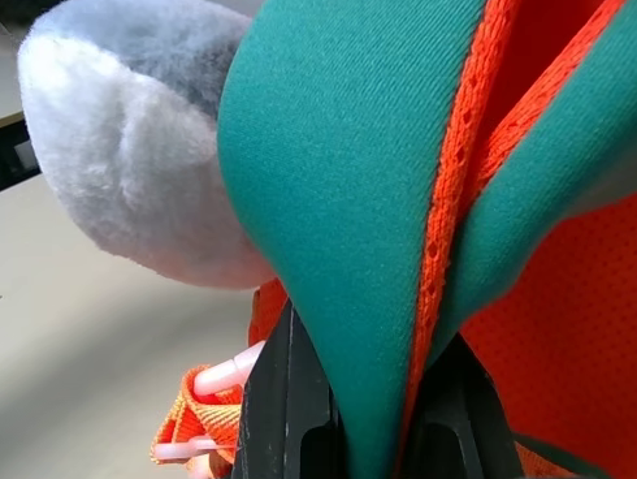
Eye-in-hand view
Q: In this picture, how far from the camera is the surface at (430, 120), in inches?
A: approx. 2.7 in
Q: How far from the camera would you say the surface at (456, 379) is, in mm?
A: approx. 82 mm
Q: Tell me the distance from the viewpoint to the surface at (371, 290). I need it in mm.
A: approx. 73 mm
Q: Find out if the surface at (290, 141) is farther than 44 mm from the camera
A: yes
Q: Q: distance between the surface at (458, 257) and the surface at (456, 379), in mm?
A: approx. 24 mm
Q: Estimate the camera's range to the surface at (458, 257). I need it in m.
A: approx. 0.070 m
